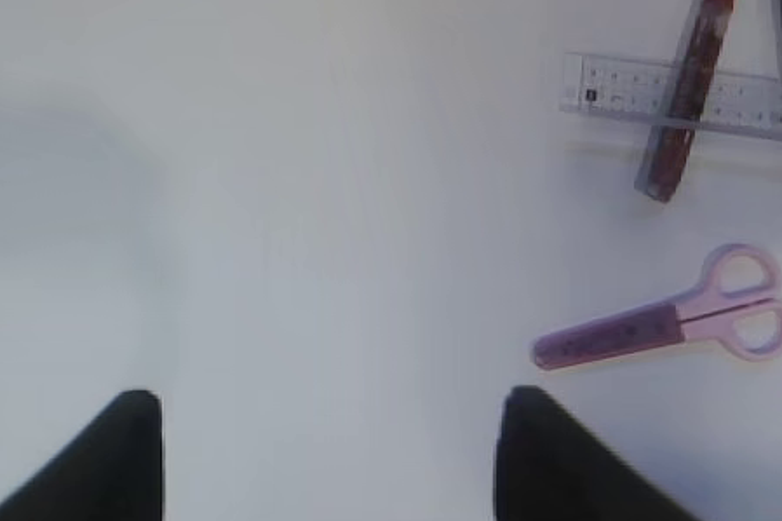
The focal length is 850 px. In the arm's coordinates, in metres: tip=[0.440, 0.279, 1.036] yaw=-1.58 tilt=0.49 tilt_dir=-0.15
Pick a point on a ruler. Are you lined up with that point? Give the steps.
Ruler: pixel (601, 86)
Spot straight below the gripper: (276, 363)
Offset right in the picture ≈ 0.154 m
Offset up in the picture ≈ 0.133 m
Picture right, in the arm's axes = (cos(yaw), sin(yaw)) = (cos(-1.58), sin(-1.58)) = (-0.009, -1.000)
Picture up, in the arm's axes = (-sin(yaw), cos(yaw)) = (1.000, -0.009)
Move = offset right × picture right + offset up × picture up = 0.154 × (-0.009, -1.000) + 0.133 × (1.000, -0.009) = (0.132, -0.155) m
Goal = tip + move = (0.440, 0.279) + (0.132, -0.155) = (0.572, 0.124) m
Distance to move = √(0.132² + (-0.155)²) = 0.204 m
Lined up (within 0.02 m)? 0.204 ≥ 0.02, so no
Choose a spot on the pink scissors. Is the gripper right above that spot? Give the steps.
Pink scissors: pixel (706, 312)
Spot straight below the gripper: (276, 363)
Offset right in the picture ≈ 0.199 m
Offset up in the picture ≈ 0.026 m
Picture right, in the arm's axes = (cos(yaw), sin(yaw)) = (cos(-1.58), sin(-1.58)) = (-0.009, -1.000)
Picture up, in the arm's axes = (-sin(yaw), cos(yaw)) = (1.000, -0.009)
Move = offset right × picture right + offset up × picture up = 0.199 × (-0.009, -1.000) + 0.026 × (1.000, -0.009) = (0.024, -0.199) m
Goal = tip + move = (0.440, 0.279) + (0.024, -0.199) = (0.464, 0.080) m
Distance to move = √(0.024² + (-0.199)²) = 0.200 m
Lined up (within 0.02 m)? 0.200 ≥ 0.02, so no
